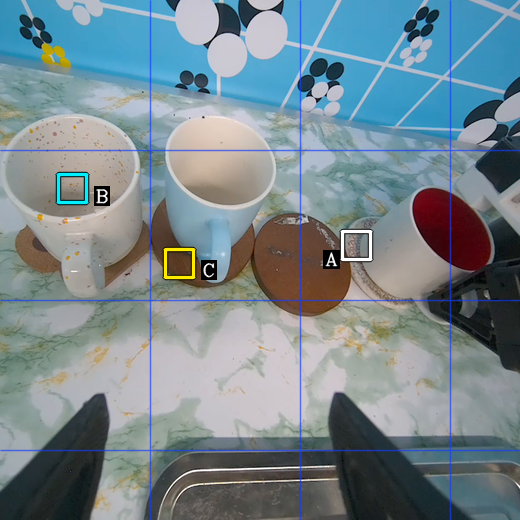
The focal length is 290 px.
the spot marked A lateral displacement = Right by 6 inches
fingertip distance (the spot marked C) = 8 inches
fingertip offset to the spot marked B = Left by 5 inches; up by 0 inches; forward by 8 inches
